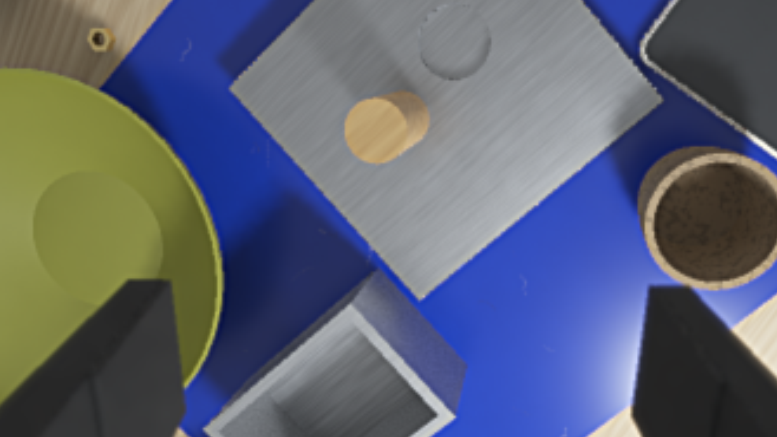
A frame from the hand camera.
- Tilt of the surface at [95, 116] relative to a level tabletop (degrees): 41
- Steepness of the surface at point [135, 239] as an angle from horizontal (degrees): 0
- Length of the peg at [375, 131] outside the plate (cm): 6.9
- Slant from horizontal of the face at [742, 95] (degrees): 0
